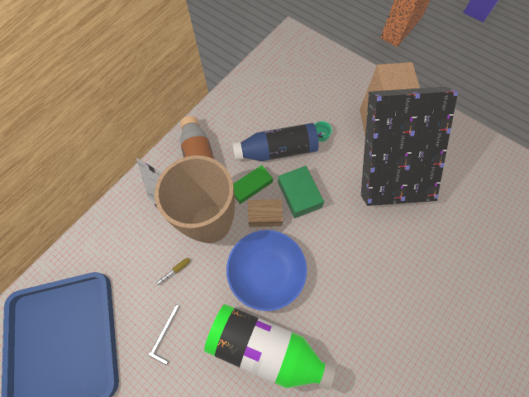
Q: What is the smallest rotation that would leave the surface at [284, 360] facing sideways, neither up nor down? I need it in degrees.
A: 86
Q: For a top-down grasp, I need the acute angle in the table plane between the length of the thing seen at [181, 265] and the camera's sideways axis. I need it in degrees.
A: 39
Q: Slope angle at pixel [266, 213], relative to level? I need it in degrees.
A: 0
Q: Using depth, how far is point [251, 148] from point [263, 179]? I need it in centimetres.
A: 5.3
